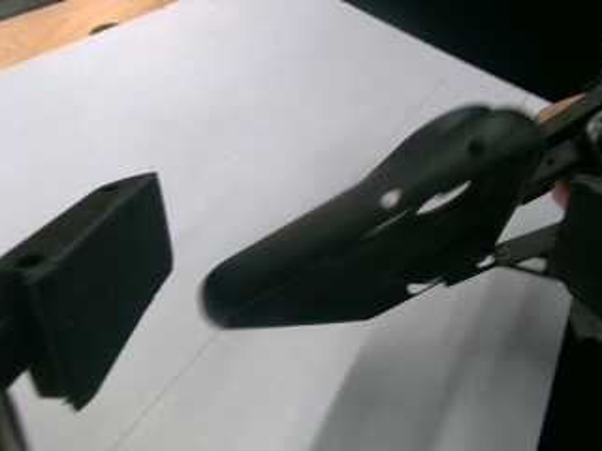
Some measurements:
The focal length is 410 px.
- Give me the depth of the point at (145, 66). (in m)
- The distance from the camera to the point at (145, 66) is 0.403 m.
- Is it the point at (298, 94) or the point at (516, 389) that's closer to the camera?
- When the point at (298, 94) and the point at (516, 389) are compared by distance to the camera, the closer is the point at (516, 389).
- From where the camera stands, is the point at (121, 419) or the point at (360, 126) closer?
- Comparing the point at (121, 419) with the point at (360, 126), the nearer to the camera is the point at (121, 419).
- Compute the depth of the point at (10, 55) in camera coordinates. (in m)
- The photo places the point at (10, 55) at a depth of 0.418 m.
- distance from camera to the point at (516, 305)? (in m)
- In this image, the depth of the point at (516, 305) is roughly 0.299 m.
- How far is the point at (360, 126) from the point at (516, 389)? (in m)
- As the crow flies, the point at (360, 126) to the point at (516, 389) is 0.262 m.
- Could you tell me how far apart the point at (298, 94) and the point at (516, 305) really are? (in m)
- The real-world distance between the point at (298, 94) and the point at (516, 305) is approximately 0.278 m.
